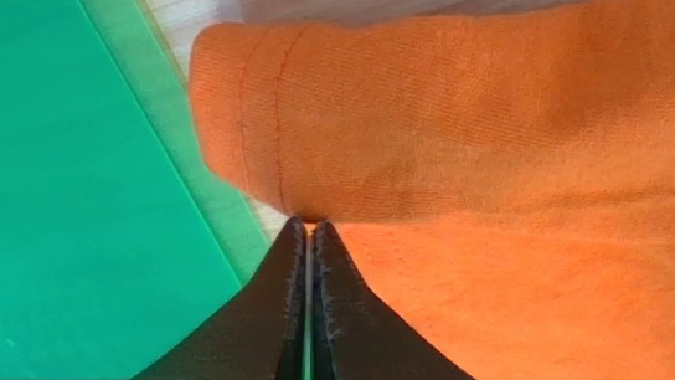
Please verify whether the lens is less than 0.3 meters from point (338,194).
yes

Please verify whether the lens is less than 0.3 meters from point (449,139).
yes

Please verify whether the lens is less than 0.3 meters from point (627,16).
yes

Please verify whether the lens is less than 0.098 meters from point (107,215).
no

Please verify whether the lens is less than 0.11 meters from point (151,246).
no

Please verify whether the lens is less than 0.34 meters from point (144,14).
yes

